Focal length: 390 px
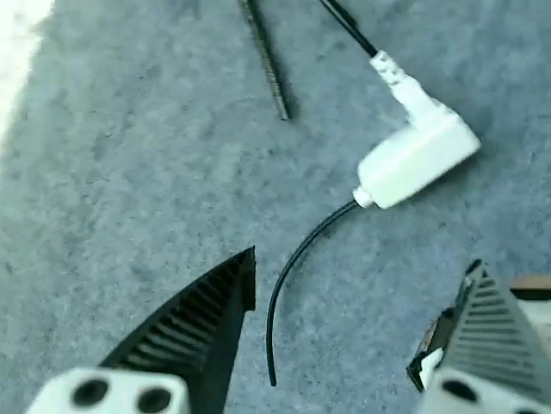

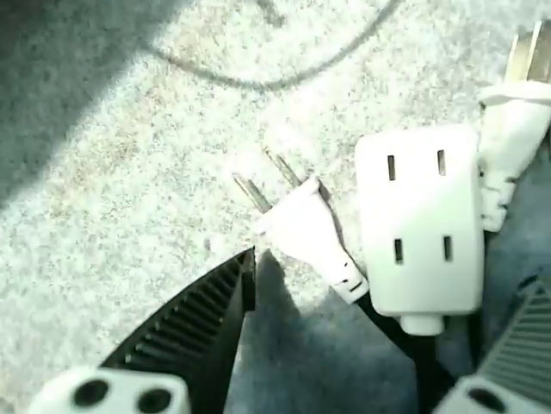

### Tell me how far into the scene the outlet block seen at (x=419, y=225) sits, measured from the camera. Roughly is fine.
Approx. 10 cm

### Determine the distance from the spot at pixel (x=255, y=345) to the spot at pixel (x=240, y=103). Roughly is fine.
Approx. 8 cm

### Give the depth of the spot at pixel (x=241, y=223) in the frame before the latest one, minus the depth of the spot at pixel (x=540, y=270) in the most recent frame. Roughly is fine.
10 cm

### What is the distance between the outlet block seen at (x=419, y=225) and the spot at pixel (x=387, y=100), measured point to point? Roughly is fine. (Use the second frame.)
Approx. 4 cm

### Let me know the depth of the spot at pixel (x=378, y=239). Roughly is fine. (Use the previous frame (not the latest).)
Approx. 21 cm

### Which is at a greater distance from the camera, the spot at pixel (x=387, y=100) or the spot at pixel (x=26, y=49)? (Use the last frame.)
The spot at pixel (x=26, y=49)

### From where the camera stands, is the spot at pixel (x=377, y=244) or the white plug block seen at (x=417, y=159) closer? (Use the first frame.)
The white plug block seen at (x=417, y=159)

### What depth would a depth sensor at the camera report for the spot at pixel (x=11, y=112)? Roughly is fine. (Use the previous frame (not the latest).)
Approx. 21 cm

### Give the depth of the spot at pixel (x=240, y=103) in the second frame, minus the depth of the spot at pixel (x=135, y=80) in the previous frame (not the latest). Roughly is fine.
-7 cm

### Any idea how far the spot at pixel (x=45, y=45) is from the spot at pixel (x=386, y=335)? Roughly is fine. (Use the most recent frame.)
Approx. 15 cm

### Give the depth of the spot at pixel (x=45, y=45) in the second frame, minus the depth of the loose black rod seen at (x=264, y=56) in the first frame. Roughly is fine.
-5 cm

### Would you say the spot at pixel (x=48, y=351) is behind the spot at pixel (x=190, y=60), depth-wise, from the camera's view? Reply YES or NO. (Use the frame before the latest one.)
YES

